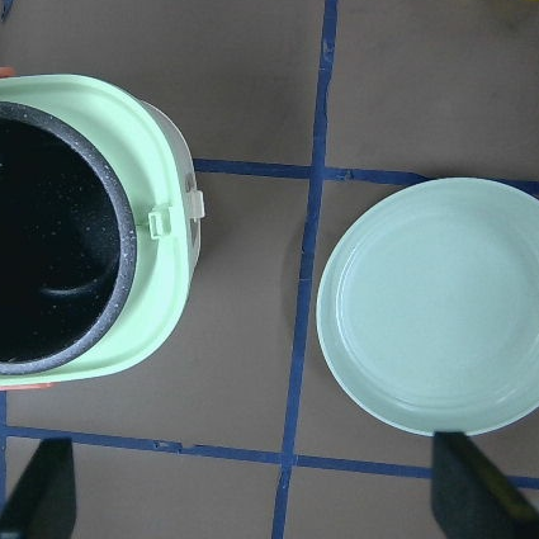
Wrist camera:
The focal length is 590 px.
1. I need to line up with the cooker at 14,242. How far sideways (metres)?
left 0.142
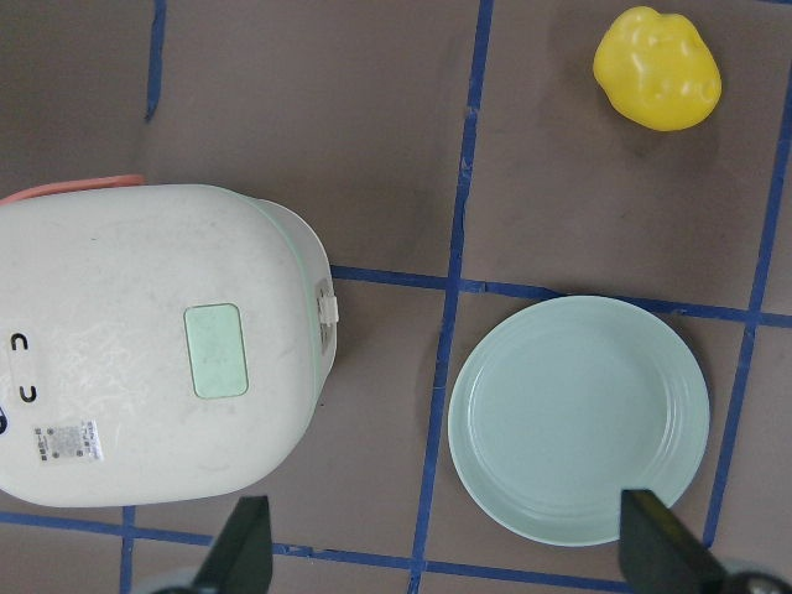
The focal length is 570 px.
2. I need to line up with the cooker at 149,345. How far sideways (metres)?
left 0.130
